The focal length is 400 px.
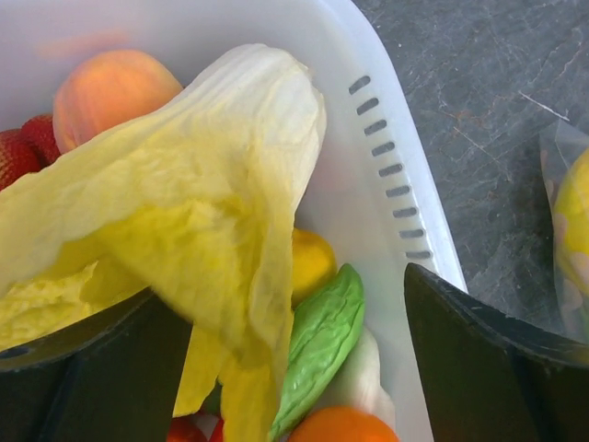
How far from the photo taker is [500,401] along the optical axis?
0.07 meters

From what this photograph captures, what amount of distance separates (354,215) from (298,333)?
79mm

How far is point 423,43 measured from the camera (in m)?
0.37

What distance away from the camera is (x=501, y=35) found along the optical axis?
39.4cm

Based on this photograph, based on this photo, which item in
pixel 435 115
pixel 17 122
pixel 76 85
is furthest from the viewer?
pixel 435 115

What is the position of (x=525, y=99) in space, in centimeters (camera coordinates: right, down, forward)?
(23.6, -12.4, 39.8)

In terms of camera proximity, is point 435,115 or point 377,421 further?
point 435,115

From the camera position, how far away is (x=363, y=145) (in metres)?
0.21

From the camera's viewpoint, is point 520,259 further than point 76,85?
Yes

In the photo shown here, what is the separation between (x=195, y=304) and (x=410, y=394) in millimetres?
184

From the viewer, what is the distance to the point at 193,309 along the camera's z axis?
11.7 centimetres

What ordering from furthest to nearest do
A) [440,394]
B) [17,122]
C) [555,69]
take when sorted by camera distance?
[555,69] > [17,122] > [440,394]

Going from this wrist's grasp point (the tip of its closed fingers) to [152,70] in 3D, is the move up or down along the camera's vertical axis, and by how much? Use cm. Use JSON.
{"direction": "up", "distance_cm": 10.0}

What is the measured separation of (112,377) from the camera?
84mm

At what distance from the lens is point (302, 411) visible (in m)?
0.22

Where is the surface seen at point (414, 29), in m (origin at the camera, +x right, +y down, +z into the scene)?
(0.113, -0.181, 0.370)

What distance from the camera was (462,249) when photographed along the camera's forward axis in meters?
0.38

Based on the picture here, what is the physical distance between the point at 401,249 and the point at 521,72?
0.30 meters

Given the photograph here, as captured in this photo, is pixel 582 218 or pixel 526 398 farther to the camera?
pixel 582 218

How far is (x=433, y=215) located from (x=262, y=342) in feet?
0.39

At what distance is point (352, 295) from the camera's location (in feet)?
0.82

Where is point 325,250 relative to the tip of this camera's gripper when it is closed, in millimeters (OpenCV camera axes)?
(20, 2, 130)

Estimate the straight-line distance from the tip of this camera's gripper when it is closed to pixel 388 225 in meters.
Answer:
0.09

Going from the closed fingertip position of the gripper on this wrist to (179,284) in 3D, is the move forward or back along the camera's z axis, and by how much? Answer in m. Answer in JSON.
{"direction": "back", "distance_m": 0.032}

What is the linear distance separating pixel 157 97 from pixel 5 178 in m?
0.10

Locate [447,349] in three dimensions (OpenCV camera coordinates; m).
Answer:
(0.040, 0.033, 0.102)

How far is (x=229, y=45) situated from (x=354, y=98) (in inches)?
3.08
